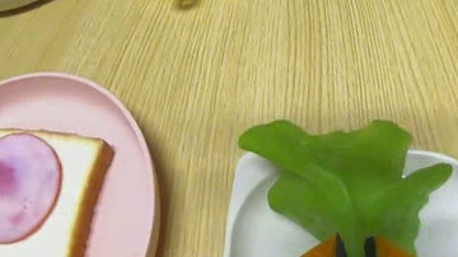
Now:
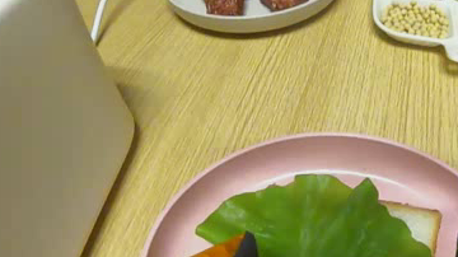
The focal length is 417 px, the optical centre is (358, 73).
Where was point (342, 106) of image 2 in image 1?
[72, 55]
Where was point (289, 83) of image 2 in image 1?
[39, 43]
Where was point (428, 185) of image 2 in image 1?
[98, 112]
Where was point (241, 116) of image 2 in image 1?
out of view
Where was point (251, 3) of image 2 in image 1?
out of view
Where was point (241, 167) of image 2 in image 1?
out of view
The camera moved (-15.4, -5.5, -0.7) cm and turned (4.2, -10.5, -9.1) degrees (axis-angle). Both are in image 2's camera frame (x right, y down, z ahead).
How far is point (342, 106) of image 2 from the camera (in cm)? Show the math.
Same point in image 1: (72, 55)
Lens distortion: too large to triangulate
Depth by eye ≈ 31.7 cm
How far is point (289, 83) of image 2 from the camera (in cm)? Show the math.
Same point in image 1: (39, 43)
Lens distortion: too large to triangulate
Depth by eye ≈ 33.5 cm
